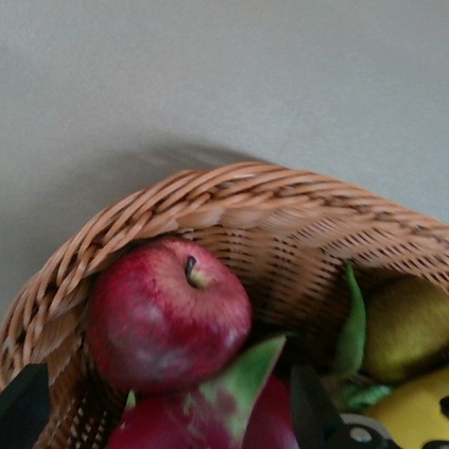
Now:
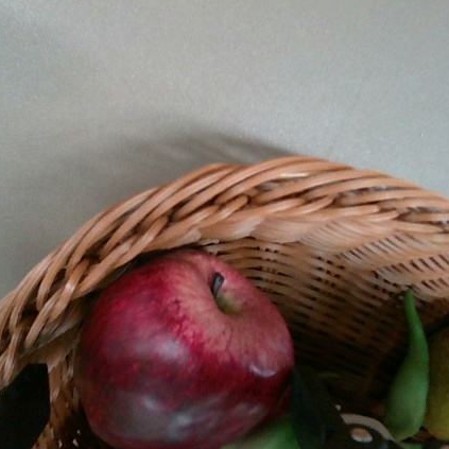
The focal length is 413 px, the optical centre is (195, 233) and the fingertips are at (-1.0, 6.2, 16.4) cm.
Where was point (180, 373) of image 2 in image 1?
[156, 331]
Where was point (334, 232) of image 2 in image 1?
[281, 218]
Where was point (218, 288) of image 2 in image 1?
[190, 268]
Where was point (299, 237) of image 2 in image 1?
[256, 223]
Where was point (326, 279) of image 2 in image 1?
[282, 257]
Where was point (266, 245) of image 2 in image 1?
[232, 231]
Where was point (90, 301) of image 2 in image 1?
[94, 280]
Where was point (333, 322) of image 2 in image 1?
[291, 291]
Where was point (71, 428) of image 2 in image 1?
[81, 389]
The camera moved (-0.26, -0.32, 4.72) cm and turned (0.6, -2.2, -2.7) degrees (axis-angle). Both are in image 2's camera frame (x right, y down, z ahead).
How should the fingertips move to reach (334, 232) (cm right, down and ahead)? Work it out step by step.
Match in image 1: (281, 218)
Lens distortion: small
Without the rotation = (281, 218) rotated by (-0.6, 2.2, 2.7) degrees = (298, 227)
Parallax in x = 298 - 334 = -36 px
Pixels from centre = 298 - 195 = 103 px
Depth = (focal length * move right - pixels from centre * move ahead) / parallax = (413 * (-0.26) - 103 * 4.72) / (-36) = (-107.38 - 486.16) / (-36) = -593.54 / (-36) = 16.5 cm
Right of the camera = (x - centre x) * depth / focal length = (334 - 195) * 16.5 / 413 = 5.6 cm
Down from the camera = (y - centre y) * depth / focal length = (232 - 233) * 16.5 / 413 = 0.0 cm
From the fingertips = (right, down, depth) - fingertips = (5.6, 0.0, 16.5) - (-1.0, 6.2, 16.4) = (6.6, -6.2, 0.1) cm
Between the fingers? no
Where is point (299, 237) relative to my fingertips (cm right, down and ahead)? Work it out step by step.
Match in image 1: (256, 223)
Lens distortion: small
Without the rotation = (256, 223) rotated by (-0.6, 2.2, 2.7) degrees = (273, 231)
Parallax in x = 273 - 299 = -26 px
Pixels from centre = 273 - 195 = 78 px
Depth = (focal length * move right - pixels from centre * move ahead) / parallax = (413 * (-0.26) - 78 * 4.72) / (-26) = (-107.38 - 368.16) / (-26) = -475.54 / (-26) = 18.3 cm
Right of the camera = (x - centre x) * depth / focal length = (299 - 195) * 18.3 / 413 = 4.6 cm
Down from the camera = (y - centre y) * depth / focal length = (237 - 233) * 18.3 / 413 = 0.2 cm
From the fingertips = (right, down, depth) - fingertips = (4.6, 0.2, 18.3) - (-1.0, 6.2, 16.4) = (5.6, -6.0, 1.9) cm
Between the fingers? no
